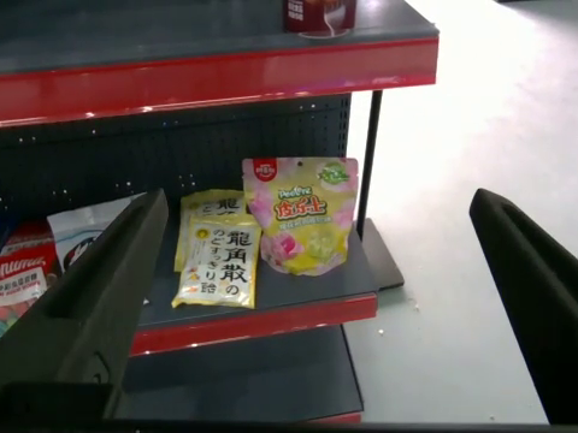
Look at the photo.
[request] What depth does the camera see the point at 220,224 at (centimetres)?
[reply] 74.6 centimetres.
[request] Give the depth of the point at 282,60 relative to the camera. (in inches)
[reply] 13.3 inches.
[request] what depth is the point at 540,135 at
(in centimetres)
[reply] 176.6 centimetres.
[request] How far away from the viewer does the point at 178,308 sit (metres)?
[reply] 0.645 metres.
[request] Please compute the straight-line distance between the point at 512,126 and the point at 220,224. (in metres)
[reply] 1.611 metres.
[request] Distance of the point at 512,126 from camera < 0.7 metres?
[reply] Nope.
